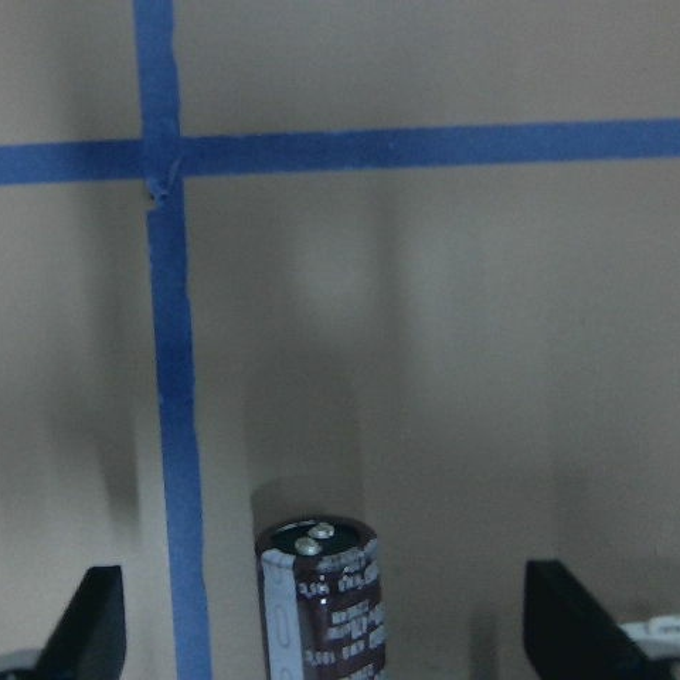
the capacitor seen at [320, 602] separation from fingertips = 1.2 cm
